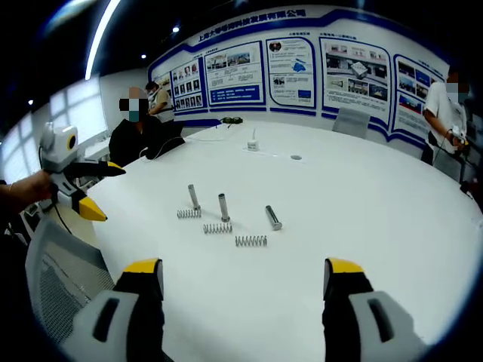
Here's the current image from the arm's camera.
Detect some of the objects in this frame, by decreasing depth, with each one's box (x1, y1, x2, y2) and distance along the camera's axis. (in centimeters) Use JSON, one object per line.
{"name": "blue white wall poster", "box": [153, 72, 173, 99], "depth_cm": 299.1}
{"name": "blue white wall poster", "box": [171, 59, 204, 111], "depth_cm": 265.8}
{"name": "blue white wall poster", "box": [205, 41, 265, 106], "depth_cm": 212.3}
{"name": "blue white wall poster", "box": [266, 38, 315, 108], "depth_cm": 160.2}
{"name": "grey mesh chair", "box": [332, 108, 370, 139], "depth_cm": 126.0}
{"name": "black laptop", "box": [146, 121, 185, 160], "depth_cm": 71.4}
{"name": "small white bottle", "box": [247, 129, 259, 152], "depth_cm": 57.8}
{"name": "metal spring", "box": [177, 209, 202, 219], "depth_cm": 32.0}
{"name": "silver metal pin", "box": [188, 184, 201, 210], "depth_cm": 30.4}
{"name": "silver metal pin", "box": [218, 193, 230, 222], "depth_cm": 29.4}
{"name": "metal spring", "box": [203, 223, 232, 234], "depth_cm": 28.2}
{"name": "silver metal pin", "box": [266, 205, 282, 231], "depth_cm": 26.6}
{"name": "metal spring", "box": [235, 235, 267, 247], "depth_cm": 25.0}

